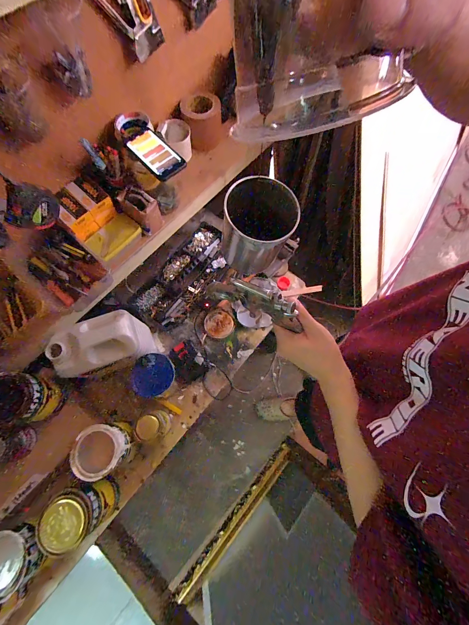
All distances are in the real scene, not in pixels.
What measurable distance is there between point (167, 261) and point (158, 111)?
0.392 metres

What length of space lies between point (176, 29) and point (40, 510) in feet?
3.523

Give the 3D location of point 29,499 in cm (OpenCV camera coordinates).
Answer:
(-43.9, 40.1, 54.5)

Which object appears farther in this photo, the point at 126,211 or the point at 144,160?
the point at 126,211

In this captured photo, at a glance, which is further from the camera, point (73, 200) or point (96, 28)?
point (73, 200)

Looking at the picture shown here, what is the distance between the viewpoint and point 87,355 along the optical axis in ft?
1.661

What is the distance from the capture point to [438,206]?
200.9 centimetres

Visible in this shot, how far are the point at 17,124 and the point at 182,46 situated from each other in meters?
0.395

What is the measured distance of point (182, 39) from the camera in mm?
571

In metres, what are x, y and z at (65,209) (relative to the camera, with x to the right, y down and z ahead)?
(-0.408, -0.249, 0.612)

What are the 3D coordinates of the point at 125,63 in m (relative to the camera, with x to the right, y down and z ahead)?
(-0.238, -0.544, 0.554)

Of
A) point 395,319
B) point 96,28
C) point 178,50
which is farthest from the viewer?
point 178,50

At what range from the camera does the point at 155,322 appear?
741 millimetres

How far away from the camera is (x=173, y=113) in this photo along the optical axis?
0.695 meters

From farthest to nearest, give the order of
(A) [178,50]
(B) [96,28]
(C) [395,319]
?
(A) [178,50], (B) [96,28], (C) [395,319]

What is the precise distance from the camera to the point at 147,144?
573 millimetres

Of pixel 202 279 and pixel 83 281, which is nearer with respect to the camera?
pixel 83 281

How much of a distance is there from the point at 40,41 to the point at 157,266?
47.9 centimetres

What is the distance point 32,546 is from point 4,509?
10.2 centimetres

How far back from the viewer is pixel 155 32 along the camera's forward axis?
543mm

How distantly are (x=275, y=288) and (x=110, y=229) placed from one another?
18.67 inches

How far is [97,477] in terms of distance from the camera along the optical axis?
1.734 ft

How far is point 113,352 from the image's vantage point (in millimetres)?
528
